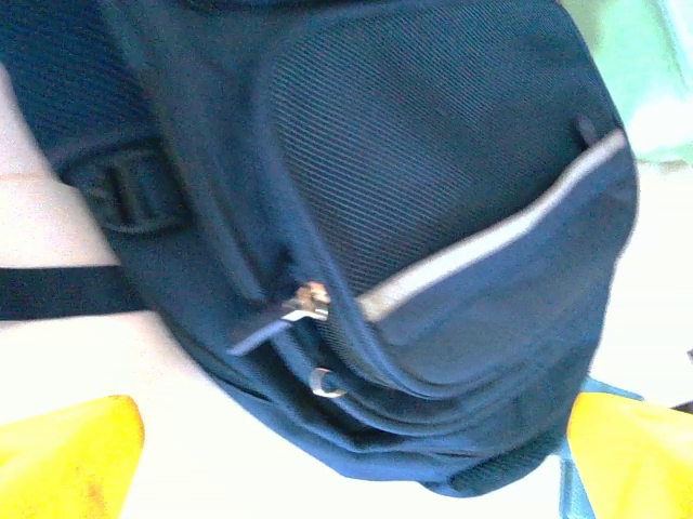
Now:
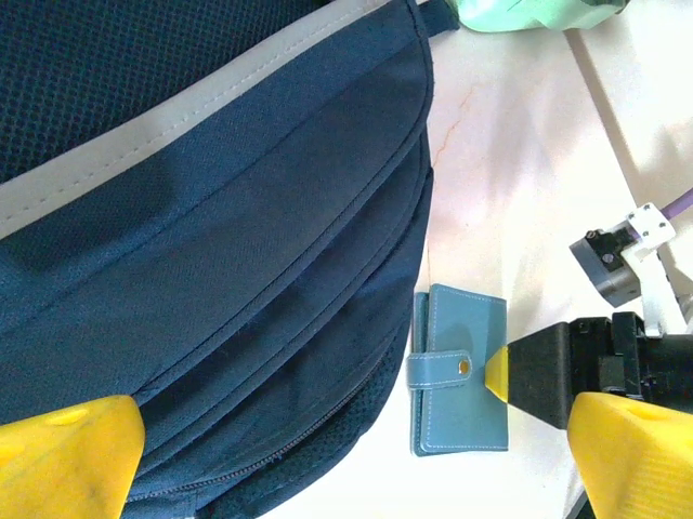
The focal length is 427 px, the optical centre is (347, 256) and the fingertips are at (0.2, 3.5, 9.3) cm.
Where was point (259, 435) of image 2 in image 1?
[503, 429]
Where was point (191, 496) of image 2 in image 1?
[451, 463]
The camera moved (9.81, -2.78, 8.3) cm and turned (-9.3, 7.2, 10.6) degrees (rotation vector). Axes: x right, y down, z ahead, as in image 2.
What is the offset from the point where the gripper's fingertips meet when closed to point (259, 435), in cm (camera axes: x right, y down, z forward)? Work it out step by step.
In image 1: (503, 429)
Lens distortion: small
With the camera's turn undone = (503, 429) rotated by (9.3, -7.2, -10.6) degrees = (460, 324)
Shift in x = 460 - 259 = 201 px
Pixels from centre = 460 - 347 = 113 px
Depth = (focal length * move right - pixels from centre * move ahead) / shift = (427 * 9.81 - 113 * 8.3) / 201 = (4188.87 - 937.9) / 201 = 3250.97 / 201 = 16.2 cm
Right of the camera = (x - centre x) * depth / focal length = (259 - 347) * 16.2 / 427 = -3.3 cm
Down from the camera = (y - centre y) * depth / focal length = (435 - 256) * 16.2 / 427 = 6.8 cm
From the fingertips = (right, down, depth) - fingertips = (-3.3, 6.8, 16.2) - (0.2, 3.5, 9.3) = (-3.5, 3.3, 6.9) cm
Would closing now pinch that exact spot? no
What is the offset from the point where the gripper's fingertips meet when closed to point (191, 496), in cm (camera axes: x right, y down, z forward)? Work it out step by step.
In image 1: (451, 463)
Lens distortion: small
With the camera's turn undone = (451, 463) rotated by (9.3, -7.2, -10.6) degrees = (418, 364)
Shift in x = 418 - 191 = 227 px
Pixels from centre = 418 - 347 = 71 px
Depth = (focal length * move right - pixels from centre * move ahead) / shift = (427 * 9.81 - 71 * 8.3) / 227 = (4188.87 - 589.3) / 227 = 3599.57 / 227 = 15.9 cm
Right of the camera: about -5.9 cm
Down from the camera: about 9.1 cm
From the fingertips = (right, down, depth) - fingertips = (-5.9, 9.1, 15.9) - (0.2, 3.5, 9.3) = (-6.1, 5.6, 6.6) cm
Would closing now pinch that exact spot? no
